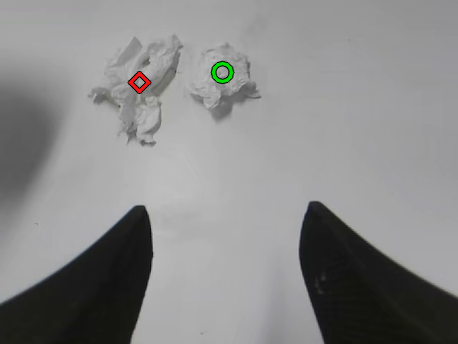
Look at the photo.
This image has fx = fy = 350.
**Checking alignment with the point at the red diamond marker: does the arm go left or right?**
From what I can see, left.

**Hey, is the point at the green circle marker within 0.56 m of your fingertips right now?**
Yes

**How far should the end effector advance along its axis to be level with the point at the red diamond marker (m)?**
0.243 m more.

